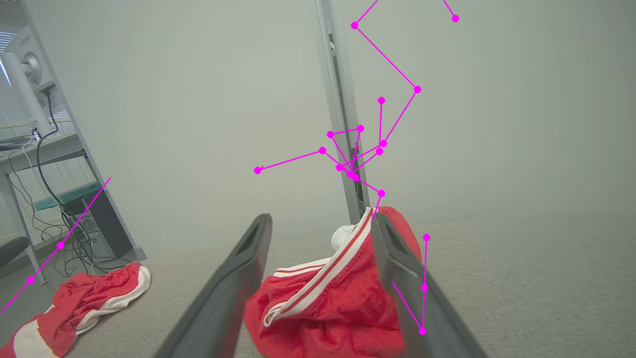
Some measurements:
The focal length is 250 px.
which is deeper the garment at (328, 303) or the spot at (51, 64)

spot at (51, 64)

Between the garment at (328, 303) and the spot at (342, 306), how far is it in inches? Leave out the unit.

0.5

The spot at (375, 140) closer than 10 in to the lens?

no

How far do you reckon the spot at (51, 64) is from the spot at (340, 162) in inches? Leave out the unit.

43.6

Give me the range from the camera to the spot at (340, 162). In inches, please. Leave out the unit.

29.1

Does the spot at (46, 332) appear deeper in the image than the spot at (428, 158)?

no

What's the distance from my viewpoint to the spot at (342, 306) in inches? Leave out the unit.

8.5

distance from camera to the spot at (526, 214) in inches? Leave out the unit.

26.0

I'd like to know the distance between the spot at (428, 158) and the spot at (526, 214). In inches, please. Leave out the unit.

12.3

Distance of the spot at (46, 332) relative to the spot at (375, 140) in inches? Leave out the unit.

29.7

